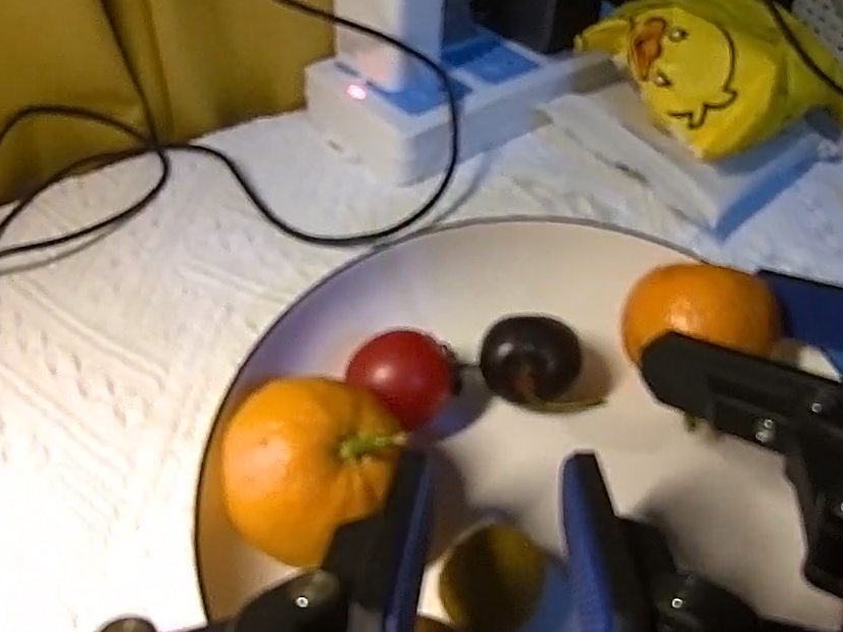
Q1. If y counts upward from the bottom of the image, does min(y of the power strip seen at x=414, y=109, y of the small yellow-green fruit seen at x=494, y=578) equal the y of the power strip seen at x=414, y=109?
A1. no

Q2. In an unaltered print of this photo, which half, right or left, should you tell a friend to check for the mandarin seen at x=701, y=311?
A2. right

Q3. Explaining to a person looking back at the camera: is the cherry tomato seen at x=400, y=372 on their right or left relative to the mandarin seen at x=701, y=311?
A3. right

